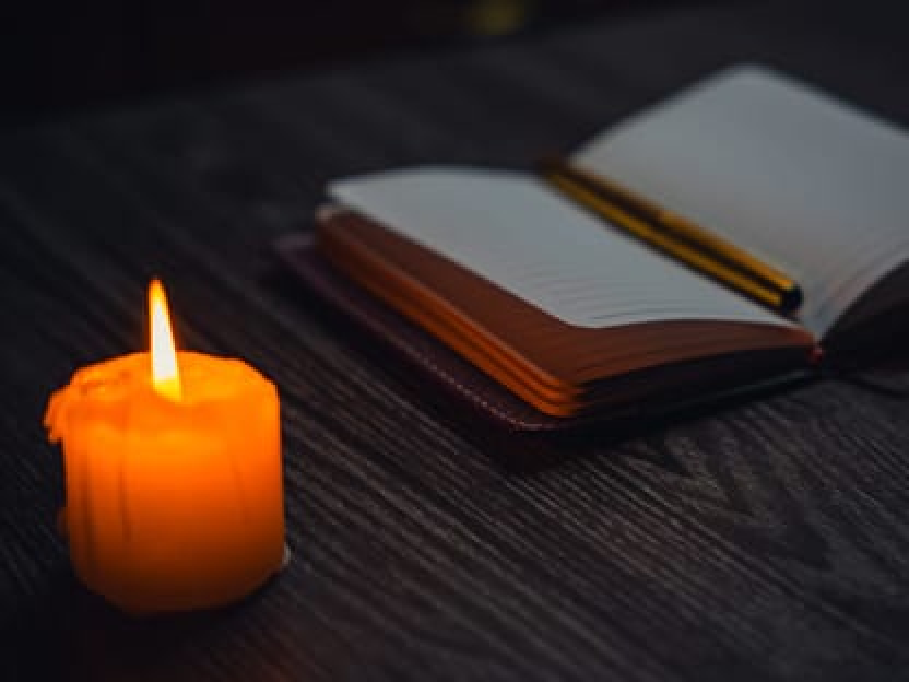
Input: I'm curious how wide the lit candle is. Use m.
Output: Something like 0.048 metres.
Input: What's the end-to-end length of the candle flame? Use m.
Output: I'd put the candle flame at 0.026 metres.
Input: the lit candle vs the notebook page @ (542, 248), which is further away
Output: The notebook page is further away.
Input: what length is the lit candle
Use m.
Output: It's 0.072 metres long.
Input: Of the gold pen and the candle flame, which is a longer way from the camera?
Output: The gold pen is farther.
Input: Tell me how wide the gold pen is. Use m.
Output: About 0.010 metres, judging by the image.
